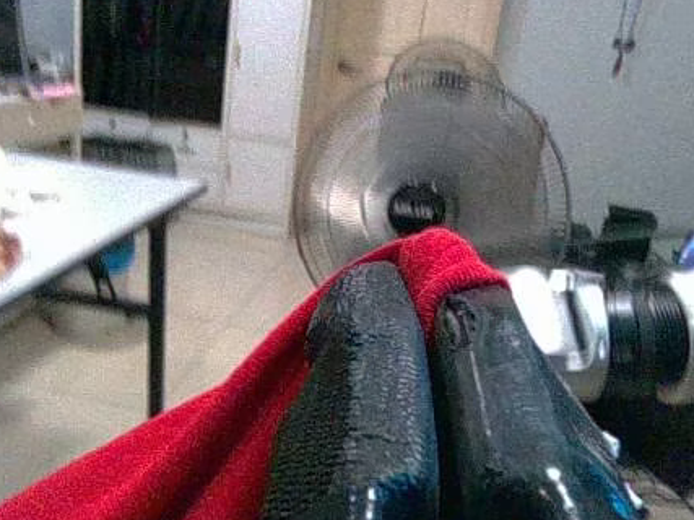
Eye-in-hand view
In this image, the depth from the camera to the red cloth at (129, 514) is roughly 93 mm.
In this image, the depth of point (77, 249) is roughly 773 mm.
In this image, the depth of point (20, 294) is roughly 656 mm.
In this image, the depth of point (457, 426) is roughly 63 mm.
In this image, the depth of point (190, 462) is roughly 95 mm.
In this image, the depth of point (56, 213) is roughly 874 mm.
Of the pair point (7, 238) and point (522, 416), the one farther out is point (7, 238).
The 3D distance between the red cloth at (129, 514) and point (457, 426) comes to 54 mm.
